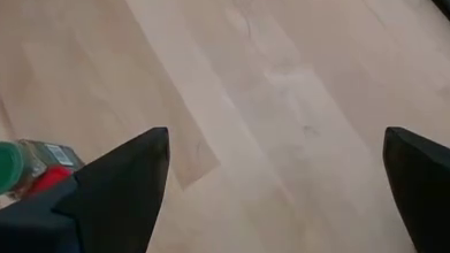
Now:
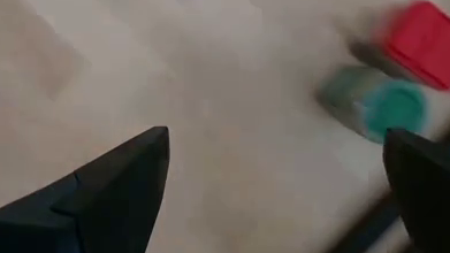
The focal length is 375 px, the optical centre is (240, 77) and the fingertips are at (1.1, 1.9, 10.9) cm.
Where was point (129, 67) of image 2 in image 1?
[252, 177]
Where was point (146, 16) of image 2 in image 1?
[276, 140]
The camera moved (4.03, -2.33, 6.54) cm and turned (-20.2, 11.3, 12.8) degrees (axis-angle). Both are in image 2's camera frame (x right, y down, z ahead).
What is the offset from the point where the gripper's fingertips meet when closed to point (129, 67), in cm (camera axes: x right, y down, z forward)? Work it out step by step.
Same point in image 1: (252, 177)
Lens distortion: small
With the camera's turn undone = (252, 177) rotated by (20.2, -11.3, -12.8) degrees = (185, 47)
Parallax in x = 185 - 129 = 56 px
Pixels from centre = 185 - 240 = -55 px
Depth = (focal length · move right - pixels from centre · move ahead) / parallax = (375 · 4.03 - (-55) · 6.54) / 56 = (1511.25 - (-359.7)) / 56 = 1870.95 / 56 = 33.4 cm
Right of the camera = (x - centre x) · depth / focal length = (129 - 240) · 33.4 / 375 = -9.9 cm
Down from the camera = (y - centre y) · depth / focal length = (67 - 77) · 33.4 / 375 = -0.9 cm
From the fingertips = (right, down, depth) - fingertips = (-9.9, -0.9, 33.4) - (1.1, 1.9, 10.9) = (-11.0, -2.8, 22.5) cm
Between the fingers? no
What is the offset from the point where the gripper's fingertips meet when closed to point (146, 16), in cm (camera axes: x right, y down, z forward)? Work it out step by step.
Same point in image 1: (276, 140)
Lens distortion: small
With the camera's turn undone = (276, 140) rotated by (20.2, -11.3, -12.8) degrees = (200, 6)
Parallax in x = 200 - 146 = 54 px
Pixels from centre = 200 - 240 = -40 px
Depth = (focal length · move right - pixels from centre · move ahead) / parallax = (375 · 4.03 - (-40) · 6.54) / 54 = (1511.25 - (-261.6)) / 54 = 1772.85 / 54 = 32.8 cm
Right of the camera = (x - centre x) · depth / focal length = (146 - 240) · 32.8 / 375 = -8.2 cm
Down from the camera = (y - centre y) · depth / focal length = (16 - 77) · 32.8 / 375 = -5.3 cm
From the fingertips = (right, down, depth) - fingertips = (-8.2, -5.3, 32.8) - (1.1, 1.9, 10.9) = (-9.3, -7.2, 21.9) cm
Between the fingers? no
